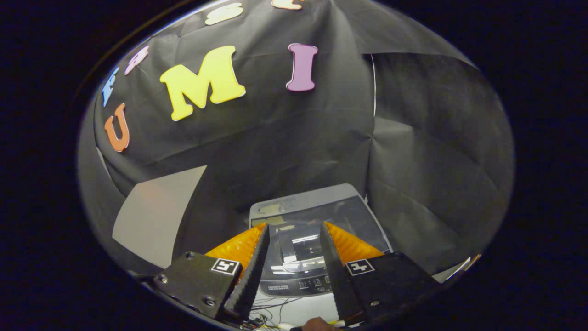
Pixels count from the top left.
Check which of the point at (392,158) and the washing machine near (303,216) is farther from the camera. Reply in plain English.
The point at (392,158) is farther.
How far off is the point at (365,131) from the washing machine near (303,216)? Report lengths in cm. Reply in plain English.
Around 56.0 cm.
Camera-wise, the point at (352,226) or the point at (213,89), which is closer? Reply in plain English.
The closer one is the point at (352,226).
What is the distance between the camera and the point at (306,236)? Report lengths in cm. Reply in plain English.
It's roughly 37.8 cm from the lens.
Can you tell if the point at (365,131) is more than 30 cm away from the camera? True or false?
True.
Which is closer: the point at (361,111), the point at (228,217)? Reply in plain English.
The nearer one is the point at (228,217).
